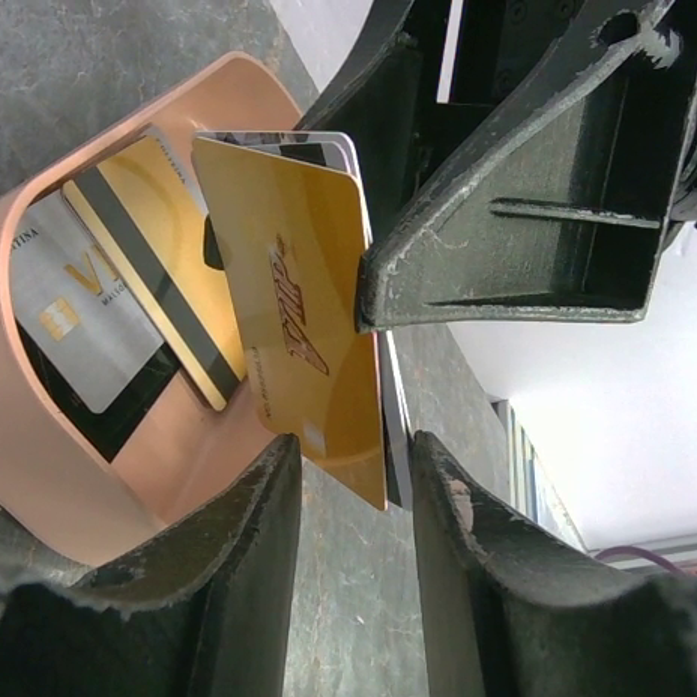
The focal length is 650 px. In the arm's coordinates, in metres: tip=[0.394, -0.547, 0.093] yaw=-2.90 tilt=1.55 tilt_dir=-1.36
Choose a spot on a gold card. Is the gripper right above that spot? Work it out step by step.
Gold card: at (283, 202)
Going straight down, the gripper lands at: (353, 443)
Offset right in the picture ≈ -0.046 m
Offset up in the picture ≈ 0.029 m
Picture right, in the arm's axes = (cos(yaw), sin(yaw)) = (cos(-2.90), sin(-2.90)) = (-0.971, -0.239)
Picture up, in the arm's axes = (-sin(yaw), cos(yaw)) = (0.239, -0.971)
Move = offset right × picture right + offset up × picture up = -0.046 × (-0.971, -0.239) + 0.029 × (0.239, -0.971) = (0.052, -0.017) m
Goal = tip + move = (0.394, -0.547) + (0.052, -0.017) = (0.446, -0.564) m
Distance to move = √(0.052² + (-0.017)²) = 0.055 m
Lined up (within 0.02 m)? 0.055 ≥ 0.02, so no
